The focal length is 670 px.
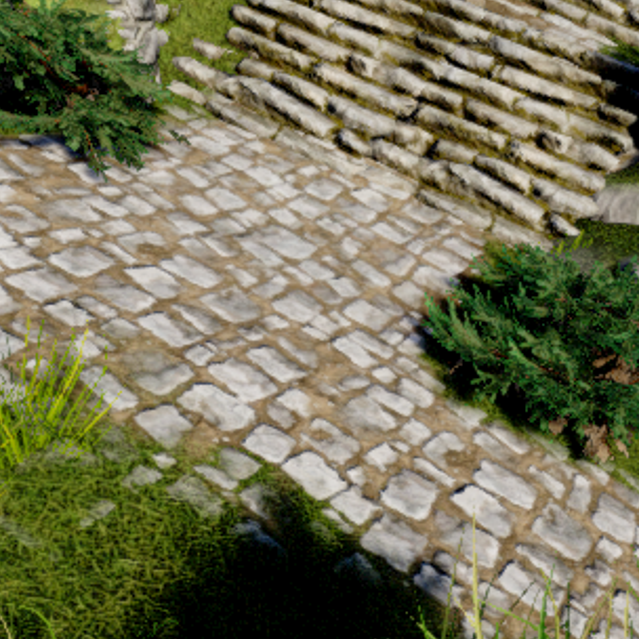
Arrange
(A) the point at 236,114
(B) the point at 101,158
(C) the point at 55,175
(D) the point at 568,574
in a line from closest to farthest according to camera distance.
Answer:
(D) the point at 568,574, (C) the point at 55,175, (B) the point at 101,158, (A) the point at 236,114

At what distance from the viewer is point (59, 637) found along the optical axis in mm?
2625

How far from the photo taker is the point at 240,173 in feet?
22.8

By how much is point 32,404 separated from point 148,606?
1363 millimetres

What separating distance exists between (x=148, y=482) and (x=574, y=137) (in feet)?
21.0

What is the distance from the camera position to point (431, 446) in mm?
4291

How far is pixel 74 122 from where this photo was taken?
616 centimetres

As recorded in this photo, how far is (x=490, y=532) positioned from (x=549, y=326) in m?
2.00

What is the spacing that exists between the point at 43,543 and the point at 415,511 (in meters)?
1.89

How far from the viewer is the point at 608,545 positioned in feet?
12.8

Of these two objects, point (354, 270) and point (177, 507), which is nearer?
point (177, 507)

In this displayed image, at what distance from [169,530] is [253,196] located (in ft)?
13.2

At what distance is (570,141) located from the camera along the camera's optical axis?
7.54 m

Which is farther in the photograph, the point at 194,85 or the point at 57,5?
the point at 194,85

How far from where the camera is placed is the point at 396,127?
768 cm

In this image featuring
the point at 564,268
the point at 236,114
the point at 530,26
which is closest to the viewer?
the point at 564,268

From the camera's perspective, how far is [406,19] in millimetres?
8759

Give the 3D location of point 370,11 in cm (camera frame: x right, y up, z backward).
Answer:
(71, 365, -886)

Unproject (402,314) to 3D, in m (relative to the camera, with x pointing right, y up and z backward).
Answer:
(0.72, 0.02, -5.65)

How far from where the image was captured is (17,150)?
20.0 feet

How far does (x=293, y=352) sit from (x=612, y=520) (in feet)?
8.09

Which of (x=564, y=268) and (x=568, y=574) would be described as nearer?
(x=568, y=574)

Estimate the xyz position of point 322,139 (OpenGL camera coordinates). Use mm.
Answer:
(101, 1863, -7690)
